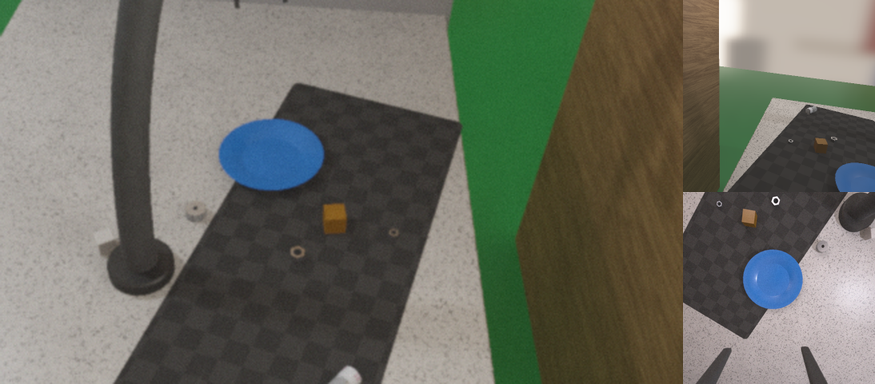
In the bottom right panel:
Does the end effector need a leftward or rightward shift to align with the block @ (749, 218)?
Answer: left
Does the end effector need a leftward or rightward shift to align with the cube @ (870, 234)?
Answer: right
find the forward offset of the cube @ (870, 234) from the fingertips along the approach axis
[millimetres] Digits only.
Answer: 242
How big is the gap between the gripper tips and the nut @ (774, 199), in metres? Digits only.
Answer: 0.354
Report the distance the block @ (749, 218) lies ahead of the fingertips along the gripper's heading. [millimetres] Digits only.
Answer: 237
